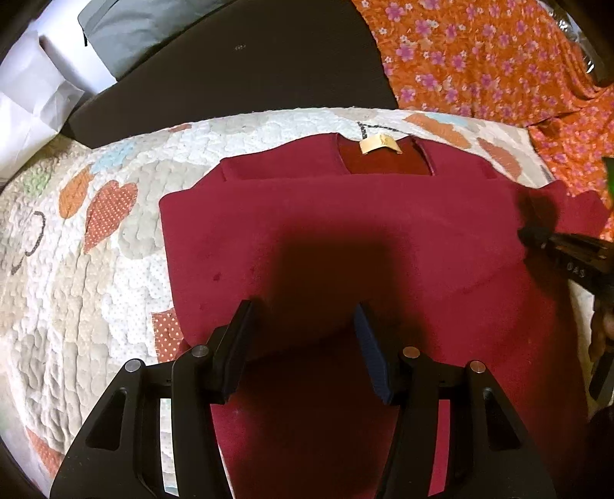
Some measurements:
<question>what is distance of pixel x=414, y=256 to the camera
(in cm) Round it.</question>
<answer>14</answer>
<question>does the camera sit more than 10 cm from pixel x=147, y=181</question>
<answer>yes</answer>
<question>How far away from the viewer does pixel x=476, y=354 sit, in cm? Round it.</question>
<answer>11</answer>
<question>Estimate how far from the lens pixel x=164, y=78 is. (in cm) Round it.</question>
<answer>25</answer>
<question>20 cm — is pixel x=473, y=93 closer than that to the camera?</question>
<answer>no</answer>
